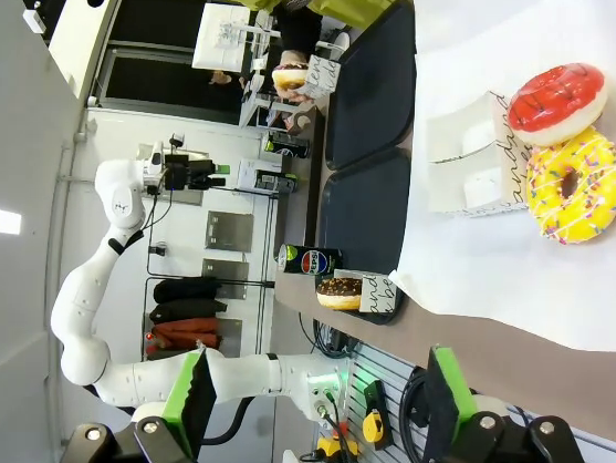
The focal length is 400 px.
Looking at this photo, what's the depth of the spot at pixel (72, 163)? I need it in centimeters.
Somewhere near 301cm.
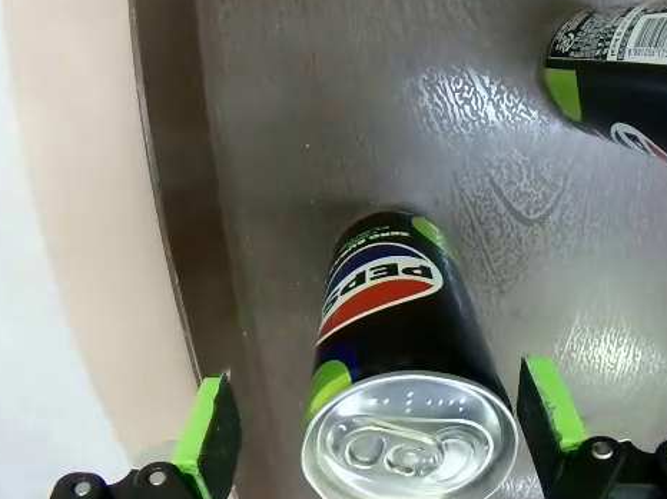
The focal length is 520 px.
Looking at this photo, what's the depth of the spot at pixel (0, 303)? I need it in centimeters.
Somewhere near 25cm.
